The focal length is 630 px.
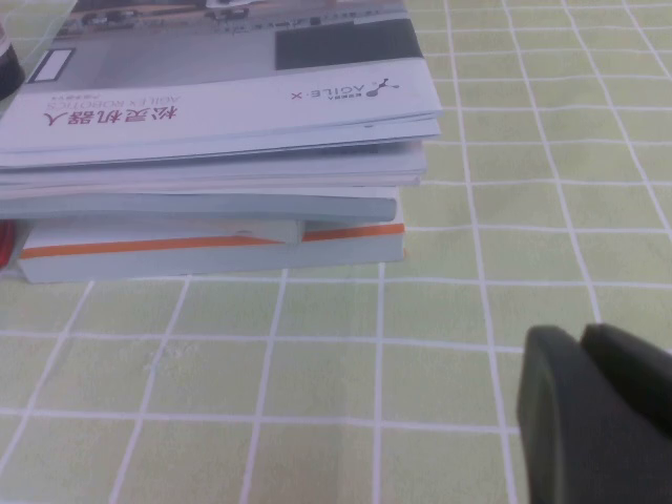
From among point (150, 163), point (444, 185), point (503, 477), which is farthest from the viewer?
point (444, 185)

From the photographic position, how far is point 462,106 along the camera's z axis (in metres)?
0.42

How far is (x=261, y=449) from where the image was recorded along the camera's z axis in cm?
24.2

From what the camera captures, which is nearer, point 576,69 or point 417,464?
point 417,464

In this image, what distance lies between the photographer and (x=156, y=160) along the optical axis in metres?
0.28

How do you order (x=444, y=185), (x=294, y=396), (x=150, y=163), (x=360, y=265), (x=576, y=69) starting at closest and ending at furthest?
(x=294, y=396), (x=150, y=163), (x=360, y=265), (x=444, y=185), (x=576, y=69)

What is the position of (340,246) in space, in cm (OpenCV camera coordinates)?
(0.6, -0.6, 30.7)

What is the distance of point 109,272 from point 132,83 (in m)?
0.10

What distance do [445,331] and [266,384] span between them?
3.23 inches

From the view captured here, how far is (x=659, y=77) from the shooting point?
0.44 meters

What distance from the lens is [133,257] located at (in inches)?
12.18

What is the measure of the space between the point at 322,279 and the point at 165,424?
0.10 metres

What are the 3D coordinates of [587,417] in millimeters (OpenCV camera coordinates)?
(32, 19, 78)

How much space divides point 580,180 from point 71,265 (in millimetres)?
274

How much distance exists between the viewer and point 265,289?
1.001 feet

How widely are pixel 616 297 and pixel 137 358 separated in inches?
8.53

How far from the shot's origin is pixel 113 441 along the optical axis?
248 mm

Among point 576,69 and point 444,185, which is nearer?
point 444,185

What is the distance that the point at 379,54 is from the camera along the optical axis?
335mm

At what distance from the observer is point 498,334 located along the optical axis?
0.912ft

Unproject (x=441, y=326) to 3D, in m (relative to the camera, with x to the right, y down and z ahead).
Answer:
(0.051, 0.030, 0.283)

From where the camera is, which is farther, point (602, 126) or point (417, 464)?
point (602, 126)

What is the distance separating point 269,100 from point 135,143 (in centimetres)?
6.7
